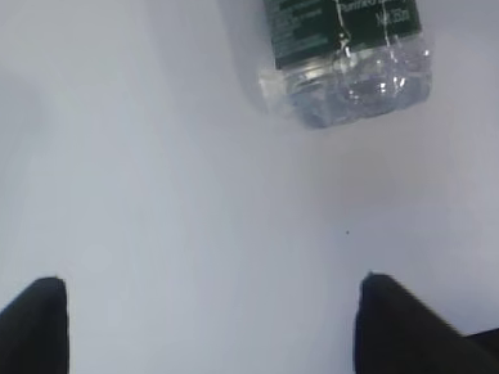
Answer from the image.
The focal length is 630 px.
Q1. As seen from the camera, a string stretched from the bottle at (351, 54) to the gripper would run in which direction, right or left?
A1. Left

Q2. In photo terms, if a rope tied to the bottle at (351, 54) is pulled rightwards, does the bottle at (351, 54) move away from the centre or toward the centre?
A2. Away from the centre

